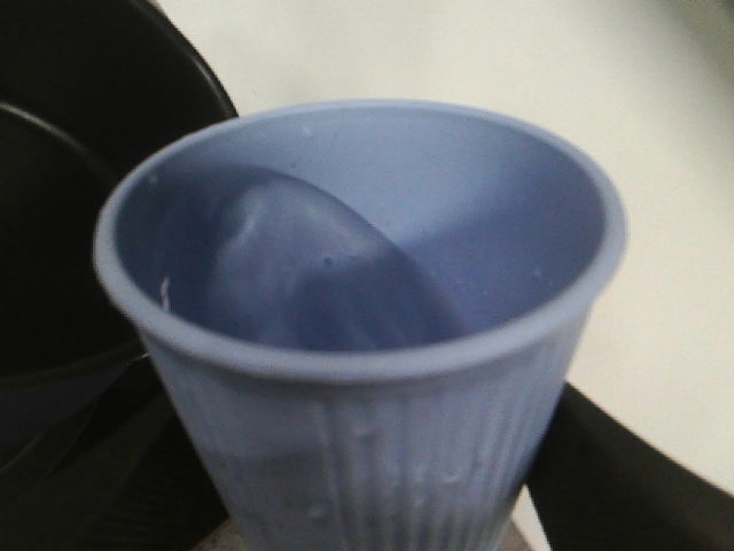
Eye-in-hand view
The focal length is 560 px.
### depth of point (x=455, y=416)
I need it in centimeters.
Estimated at 6.8 centimeters.

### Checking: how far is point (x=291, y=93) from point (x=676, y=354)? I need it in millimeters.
I'd say 305 millimeters.

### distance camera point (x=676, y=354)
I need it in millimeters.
Approximately 329 millimeters.

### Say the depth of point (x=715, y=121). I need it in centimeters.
Point (x=715, y=121) sits about 29.0 centimeters away.

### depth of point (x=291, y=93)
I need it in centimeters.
That's 41.1 centimeters.

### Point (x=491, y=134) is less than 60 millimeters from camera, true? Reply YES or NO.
NO

